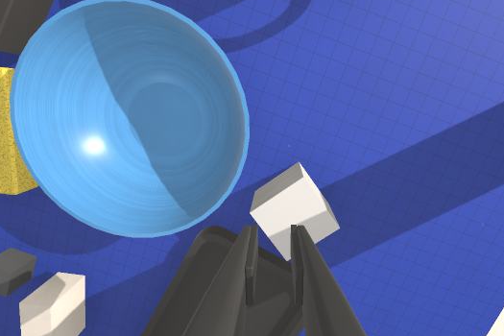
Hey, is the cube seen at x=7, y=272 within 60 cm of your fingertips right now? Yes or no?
yes
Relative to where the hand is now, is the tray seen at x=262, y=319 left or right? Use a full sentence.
From the hand's current position, the tray seen at x=262, y=319 is to the left.
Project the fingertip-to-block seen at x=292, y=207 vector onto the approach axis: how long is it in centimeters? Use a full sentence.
The gripper's remaining advance to be level with the block seen at x=292, y=207 is 8.6 cm.
